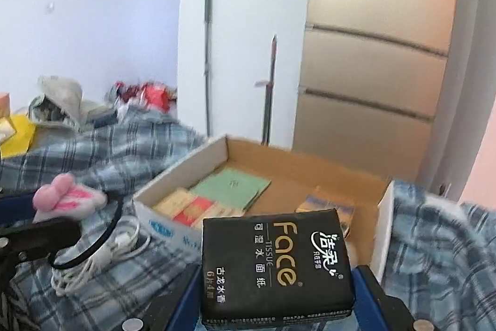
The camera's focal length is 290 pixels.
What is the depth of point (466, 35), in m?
1.076
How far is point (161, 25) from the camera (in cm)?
277.4
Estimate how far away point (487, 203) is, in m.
1.036
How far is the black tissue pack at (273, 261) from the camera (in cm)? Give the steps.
Physical size ≈ 4.8 cm
Edges: (270, 214), (279, 326)
Size in the image = sqrt((279 - 270)^2 + (326 - 214)^2) = 112 px
Distance = focal length * physical size / size in the image = 290 * 4.8 / 112 = 12.4 cm
